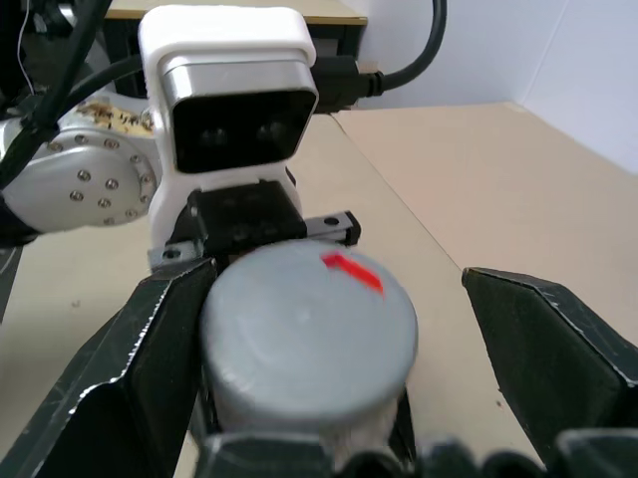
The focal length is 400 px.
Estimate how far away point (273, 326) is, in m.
0.08
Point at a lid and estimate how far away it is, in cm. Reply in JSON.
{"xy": [308, 333], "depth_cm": 8.3}
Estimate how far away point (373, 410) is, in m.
0.07
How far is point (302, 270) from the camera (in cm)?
9.5
